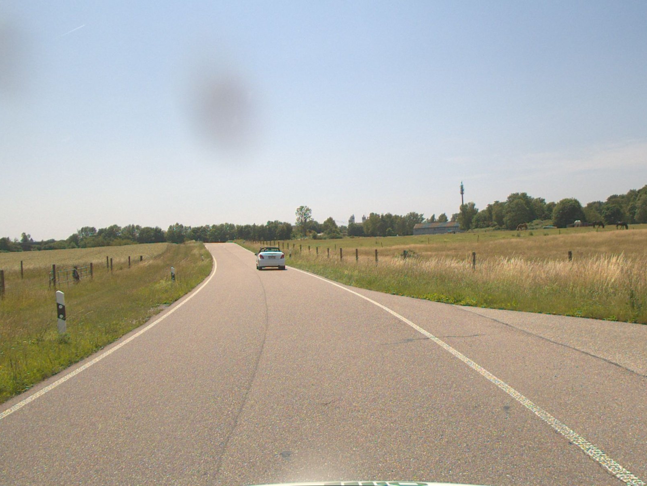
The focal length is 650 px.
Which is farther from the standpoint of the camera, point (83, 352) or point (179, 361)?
point (83, 352)

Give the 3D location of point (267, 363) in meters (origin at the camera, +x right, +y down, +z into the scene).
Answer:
(-0.75, 1.53, 8.70)

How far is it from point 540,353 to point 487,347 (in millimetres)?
826

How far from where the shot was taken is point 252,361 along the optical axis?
892 cm

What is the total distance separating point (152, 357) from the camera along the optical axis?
33.4 feet

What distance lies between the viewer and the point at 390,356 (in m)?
8.95

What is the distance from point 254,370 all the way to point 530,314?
7.93m

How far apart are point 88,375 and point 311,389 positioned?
3.72 metres

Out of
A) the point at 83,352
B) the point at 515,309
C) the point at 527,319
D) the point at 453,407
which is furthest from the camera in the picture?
the point at 515,309

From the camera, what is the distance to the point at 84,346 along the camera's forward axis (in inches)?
440

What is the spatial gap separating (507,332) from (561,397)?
5014 millimetres

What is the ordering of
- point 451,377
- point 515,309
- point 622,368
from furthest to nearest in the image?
point 515,309
point 622,368
point 451,377

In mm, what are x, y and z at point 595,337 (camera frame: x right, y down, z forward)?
(4408, 1464, 10466)

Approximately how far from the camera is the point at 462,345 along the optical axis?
9970 millimetres

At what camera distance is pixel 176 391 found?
7369 mm

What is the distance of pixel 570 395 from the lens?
654cm

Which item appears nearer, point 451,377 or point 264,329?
point 451,377

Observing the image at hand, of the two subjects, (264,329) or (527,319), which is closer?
(264,329)

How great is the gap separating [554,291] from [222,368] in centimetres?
953

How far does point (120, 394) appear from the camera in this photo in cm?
754

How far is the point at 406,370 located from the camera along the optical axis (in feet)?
26.0

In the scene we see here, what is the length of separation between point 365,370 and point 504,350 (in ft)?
8.11

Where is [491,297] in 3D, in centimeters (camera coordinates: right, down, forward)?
(423, 131, 1639)
